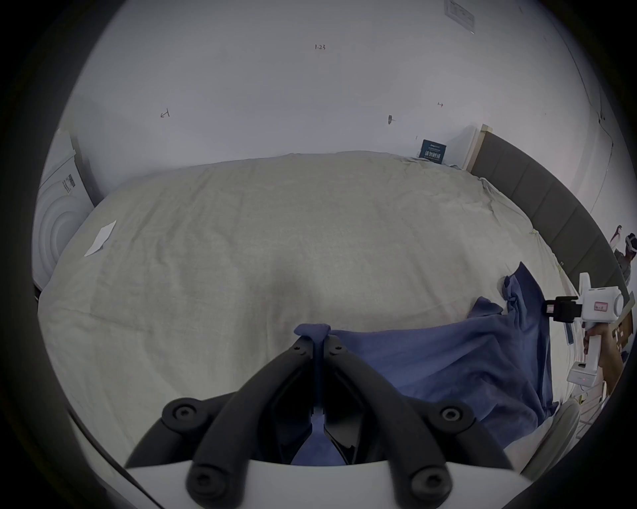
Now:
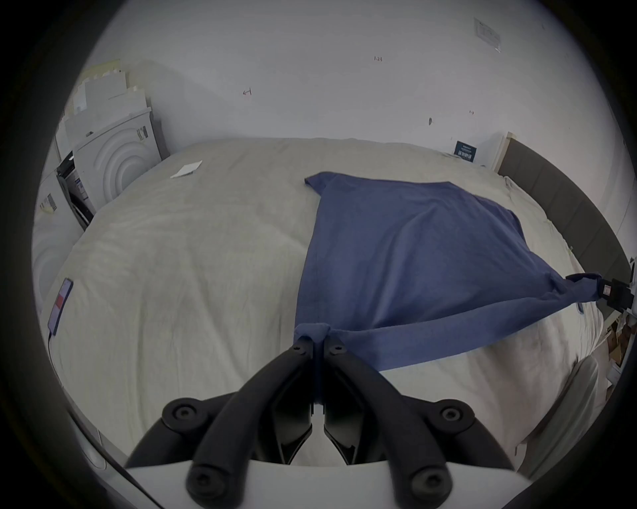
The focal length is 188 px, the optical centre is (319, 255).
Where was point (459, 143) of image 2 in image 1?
[426, 142]
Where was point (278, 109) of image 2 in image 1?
[201, 130]
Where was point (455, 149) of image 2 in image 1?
[421, 150]
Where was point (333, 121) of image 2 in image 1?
[268, 134]
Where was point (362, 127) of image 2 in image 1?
[304, 137]
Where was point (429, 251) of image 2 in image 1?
hidden
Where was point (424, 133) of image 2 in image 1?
[383, 135]
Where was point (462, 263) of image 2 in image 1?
hidden
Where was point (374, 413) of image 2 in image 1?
on the gripper
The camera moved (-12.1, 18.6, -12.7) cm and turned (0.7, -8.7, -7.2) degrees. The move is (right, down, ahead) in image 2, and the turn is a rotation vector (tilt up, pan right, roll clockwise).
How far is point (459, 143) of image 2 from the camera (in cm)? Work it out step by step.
Match in image 1: (426, 142)
Lens distortion: too large to triangulate
Estimated depth ≈ 79.3 cm
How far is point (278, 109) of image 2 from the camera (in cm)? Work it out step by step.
Match in image 1: (201, 130)
Lens distortion: too large to triangulate
Estimated depth ≈ 75.4 cm
